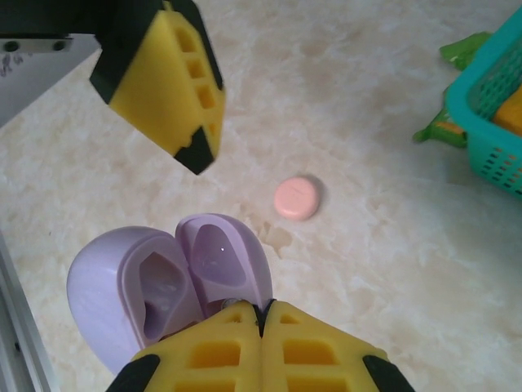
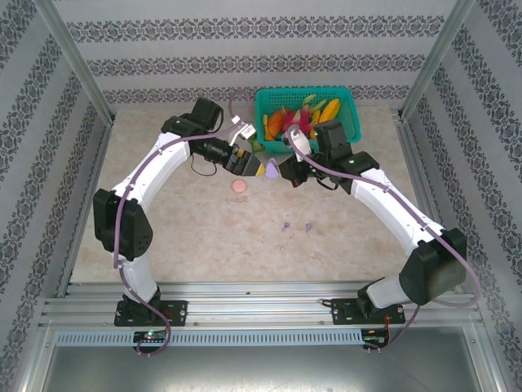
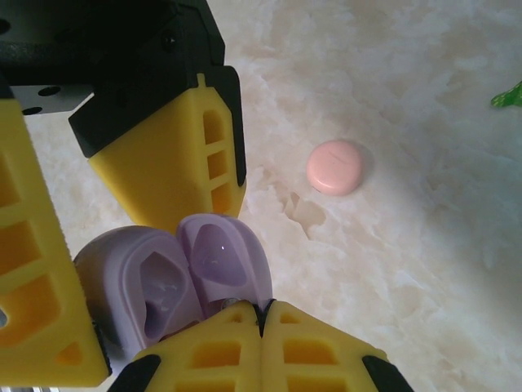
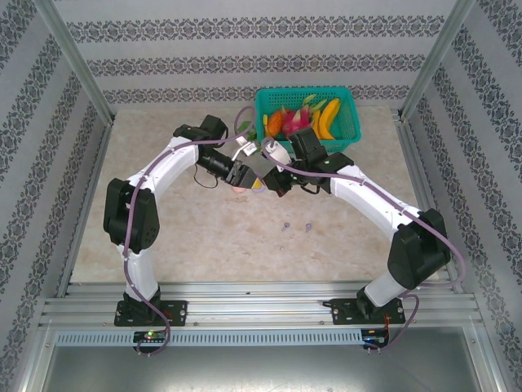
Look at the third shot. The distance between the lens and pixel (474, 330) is 229 millimetres.
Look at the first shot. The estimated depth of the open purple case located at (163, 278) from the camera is 79 millimetres.
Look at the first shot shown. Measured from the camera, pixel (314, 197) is 334 millimetres away.
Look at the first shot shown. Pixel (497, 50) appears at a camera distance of 247 millimetres.
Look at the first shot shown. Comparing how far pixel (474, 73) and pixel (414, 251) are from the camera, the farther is pixel (414, 251).
